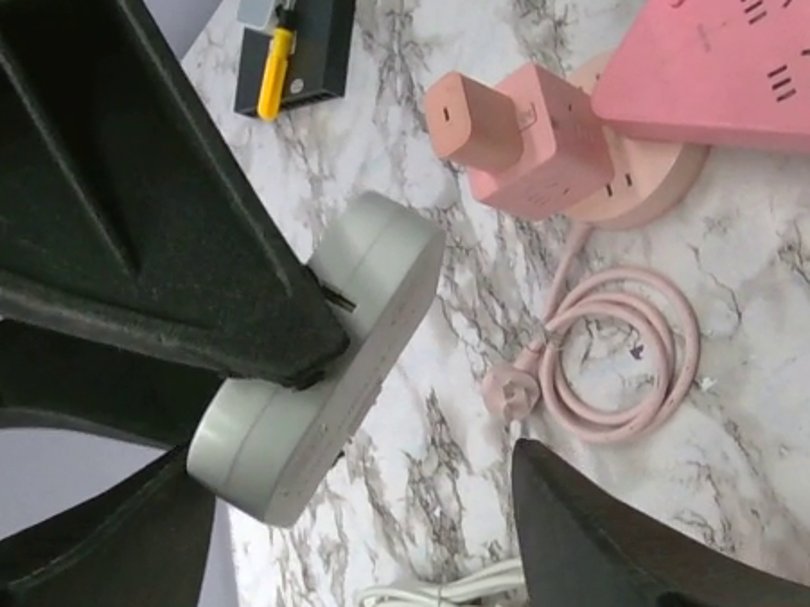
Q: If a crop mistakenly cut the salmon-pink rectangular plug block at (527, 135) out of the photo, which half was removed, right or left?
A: right
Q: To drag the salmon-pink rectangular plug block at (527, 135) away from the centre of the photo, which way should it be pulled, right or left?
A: right
